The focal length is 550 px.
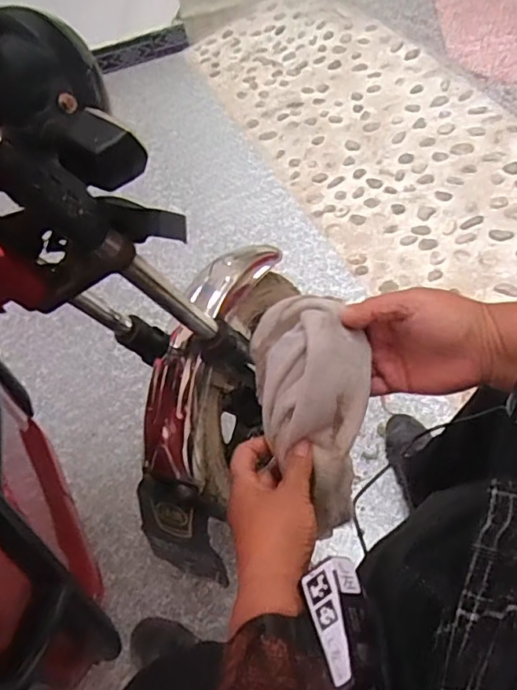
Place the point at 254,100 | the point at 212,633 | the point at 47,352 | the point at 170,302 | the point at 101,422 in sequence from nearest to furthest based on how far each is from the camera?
the point at 170,302
the point at 212,633
the point at 101,422
the point at 47,352
the point at 254,100

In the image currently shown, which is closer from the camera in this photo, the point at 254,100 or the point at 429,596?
the point at 429,596

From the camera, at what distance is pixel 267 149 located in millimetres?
1814

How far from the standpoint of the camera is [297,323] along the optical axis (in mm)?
446

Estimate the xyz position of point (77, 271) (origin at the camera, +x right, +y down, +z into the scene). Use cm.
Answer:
(-20.1, -8.2, 60.7)

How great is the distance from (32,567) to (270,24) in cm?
231.7

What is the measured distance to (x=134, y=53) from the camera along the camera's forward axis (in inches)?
90.49

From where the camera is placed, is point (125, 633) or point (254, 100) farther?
point (254, 100)

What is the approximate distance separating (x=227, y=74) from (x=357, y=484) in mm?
1774

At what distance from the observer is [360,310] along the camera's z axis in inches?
16.97

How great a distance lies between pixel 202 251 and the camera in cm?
155.9

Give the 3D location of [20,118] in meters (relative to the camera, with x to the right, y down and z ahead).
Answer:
(-0.214, -0.204, 0.492)

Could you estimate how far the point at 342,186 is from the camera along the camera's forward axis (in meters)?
1.646

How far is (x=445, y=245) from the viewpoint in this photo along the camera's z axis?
4.600ft

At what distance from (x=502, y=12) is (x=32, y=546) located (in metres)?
2.228

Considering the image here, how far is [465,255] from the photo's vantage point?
1366 mm

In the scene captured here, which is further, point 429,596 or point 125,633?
point 125,633

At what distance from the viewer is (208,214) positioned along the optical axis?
167.3cm

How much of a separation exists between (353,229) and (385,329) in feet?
3.704

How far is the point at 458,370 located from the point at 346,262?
1090mm

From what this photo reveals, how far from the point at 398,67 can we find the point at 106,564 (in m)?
1.780

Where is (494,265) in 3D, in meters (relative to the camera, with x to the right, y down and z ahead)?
(0.578, -0.195, 1.333)

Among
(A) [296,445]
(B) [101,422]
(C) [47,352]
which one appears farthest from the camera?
(C) [47,352]
